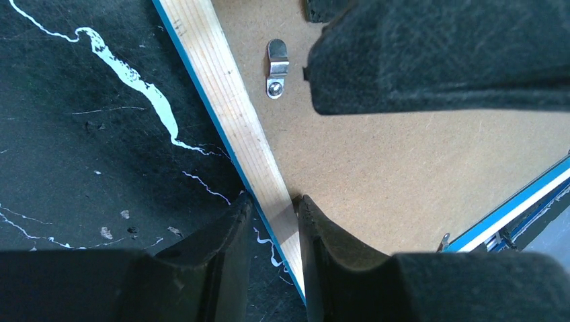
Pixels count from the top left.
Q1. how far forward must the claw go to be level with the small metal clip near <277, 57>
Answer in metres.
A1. Still 0.022 m.

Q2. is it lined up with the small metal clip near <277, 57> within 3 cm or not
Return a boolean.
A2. false

